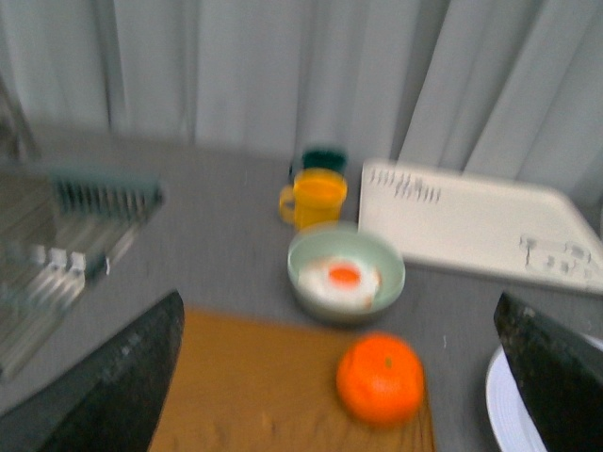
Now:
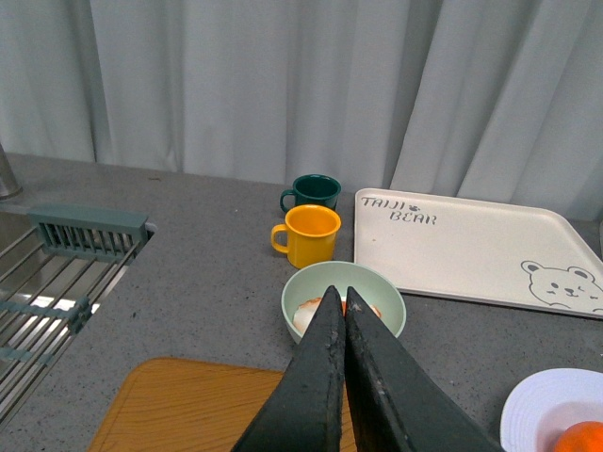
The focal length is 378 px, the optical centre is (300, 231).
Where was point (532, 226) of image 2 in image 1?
[535, 204]
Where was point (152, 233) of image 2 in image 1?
[164, 197]
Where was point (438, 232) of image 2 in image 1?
[441, 206]
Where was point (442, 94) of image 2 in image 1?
[452, 69]
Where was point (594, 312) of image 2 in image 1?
[586, 286]
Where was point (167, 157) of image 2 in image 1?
[179, 125]
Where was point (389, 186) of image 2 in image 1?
[396, 161]
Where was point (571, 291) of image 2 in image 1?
[567, 264]
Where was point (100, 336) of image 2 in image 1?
[116, 287]
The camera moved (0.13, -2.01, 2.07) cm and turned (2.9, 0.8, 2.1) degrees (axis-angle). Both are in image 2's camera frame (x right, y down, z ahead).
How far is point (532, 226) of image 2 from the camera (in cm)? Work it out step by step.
In image 1: (535, 204)
Lens distortion: small
Without the rotation = (535, 204) rotated by (-2.9, -0.8, -2.1) degrees = (526, 215)
Shift in y = 215 - 226 = -11 px
Pixels from centre = 215 - 231 = -16 px
Depth = (focal length * move down - pixels from centre * move ahead) / shift = (378 * (-2.01) - (-16) * 2.07) / (-11) = (-759.78 - (-33.12)) / (-11) = -726.66 / (-11) = 66.1 cm
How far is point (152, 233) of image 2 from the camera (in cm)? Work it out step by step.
In image 1: (164, 197)
Lens distortion: small
Without the rotation = (164, 197) rotated by (-2.9, -0.8, -2.1) degrees = (158, 221)
Shift in y = 221 - 233 = -12 px
Pixels from centre = 221 - 231 = -10 px
Depth = (focal length * move down - pixels from centre * move ahead) / shift = (378 * (-2.01) - (-10) * 2.07) / (-12) = (-759.78 - (-20.7)) / (-12) = -739.08 / (-12) = 61.6 cm
